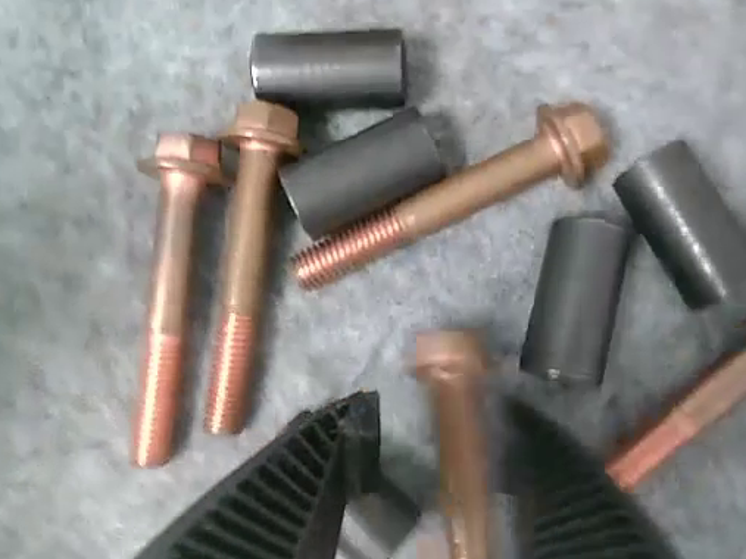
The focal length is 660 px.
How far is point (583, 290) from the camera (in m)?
0.140
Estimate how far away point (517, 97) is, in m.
0.162
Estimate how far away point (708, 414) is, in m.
0.142
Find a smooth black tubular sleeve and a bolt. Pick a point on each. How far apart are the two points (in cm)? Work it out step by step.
Smooth black tubular sleeve: at (333, 69), depth: about 14.8 cm
Bolt: at (568, 149), depth: about 14.5 cm
Difference across the image: about 5.5 cm
Depth difference = 14.8 - 14.5 = 0.3 cm
Straight-line distance = sqrt(difference across the image^2 + depth difference^2) = sqrt(5.5^2 + 0.3^2) = 5.5 cm
